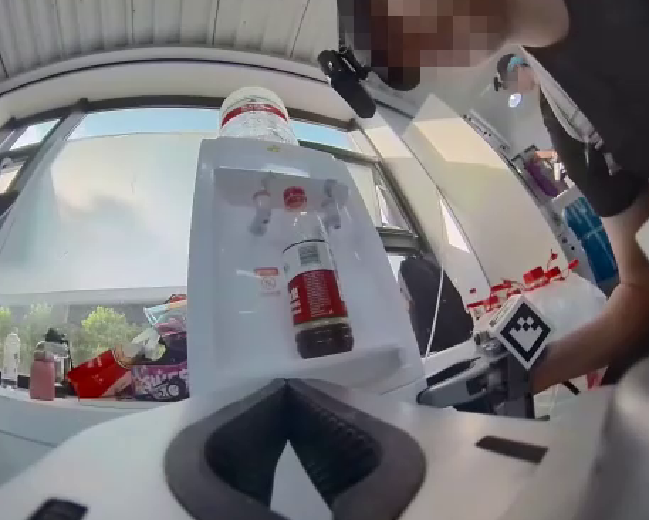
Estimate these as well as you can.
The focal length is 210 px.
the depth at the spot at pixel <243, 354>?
About 19.7 centimetres.

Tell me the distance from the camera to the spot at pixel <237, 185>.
About 30.4 centimetres.

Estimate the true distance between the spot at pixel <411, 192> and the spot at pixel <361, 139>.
About 81.2 centimetres.

